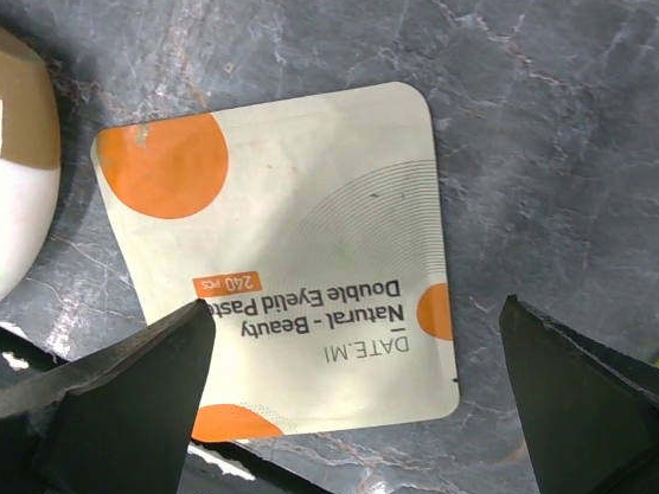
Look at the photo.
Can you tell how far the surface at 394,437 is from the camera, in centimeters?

I'd say 18.1cm.

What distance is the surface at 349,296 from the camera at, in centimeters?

I'd estimate 16.0cm.

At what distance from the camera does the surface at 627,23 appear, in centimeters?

Estimated at 12.6cm.

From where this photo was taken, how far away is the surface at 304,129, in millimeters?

Approximately 143mm.

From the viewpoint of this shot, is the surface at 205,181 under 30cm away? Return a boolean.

True

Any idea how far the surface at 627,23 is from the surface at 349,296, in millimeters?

They're about 106mm apart.

